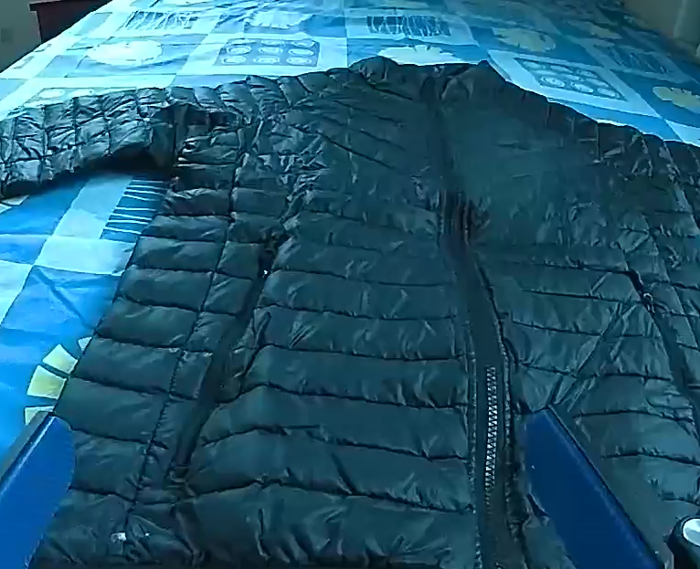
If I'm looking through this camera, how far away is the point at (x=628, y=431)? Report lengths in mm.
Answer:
Approximately 301mm.
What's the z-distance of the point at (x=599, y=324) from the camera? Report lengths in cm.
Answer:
I'd estimate 37.3cm.
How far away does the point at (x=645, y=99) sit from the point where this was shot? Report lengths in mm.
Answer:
That's 805mm.
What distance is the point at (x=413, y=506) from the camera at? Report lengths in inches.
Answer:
It's roughly 9.9in from the lens.
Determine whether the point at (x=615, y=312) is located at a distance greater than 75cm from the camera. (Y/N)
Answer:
N.
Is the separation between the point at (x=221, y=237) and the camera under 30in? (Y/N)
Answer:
Y.
